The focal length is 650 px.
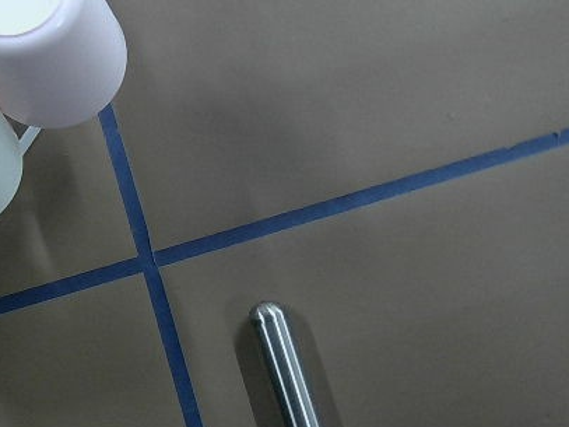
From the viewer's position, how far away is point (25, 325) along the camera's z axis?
38.1 centimetres

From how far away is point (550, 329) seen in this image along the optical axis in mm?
406

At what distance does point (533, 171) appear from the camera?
416mm

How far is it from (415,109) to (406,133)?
0.016m

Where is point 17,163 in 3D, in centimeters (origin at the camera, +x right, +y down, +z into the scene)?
(-13.1, -2.5, 31.3)

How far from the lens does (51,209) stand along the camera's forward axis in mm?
389

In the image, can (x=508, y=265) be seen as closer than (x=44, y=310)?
No

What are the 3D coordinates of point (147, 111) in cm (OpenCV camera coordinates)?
(-8.5, -6.3, 40.0)

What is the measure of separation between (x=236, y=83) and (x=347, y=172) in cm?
8.8

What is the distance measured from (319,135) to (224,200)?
7.2cm

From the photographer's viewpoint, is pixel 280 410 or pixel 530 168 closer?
pixel 280 410

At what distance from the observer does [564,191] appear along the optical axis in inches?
16.38

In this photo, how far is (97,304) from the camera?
1.266ft

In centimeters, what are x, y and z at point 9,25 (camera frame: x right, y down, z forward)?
(-10.5, -7.1, 24.2)

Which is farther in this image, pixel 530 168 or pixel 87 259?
pixel 530 168

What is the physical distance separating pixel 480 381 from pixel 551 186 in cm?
12.8

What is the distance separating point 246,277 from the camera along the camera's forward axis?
39.5 cm

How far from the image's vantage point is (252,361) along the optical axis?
0.390m

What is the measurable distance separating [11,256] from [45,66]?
0.167 metres

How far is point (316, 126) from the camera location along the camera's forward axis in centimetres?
40.8

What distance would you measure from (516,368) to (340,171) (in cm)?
16.0
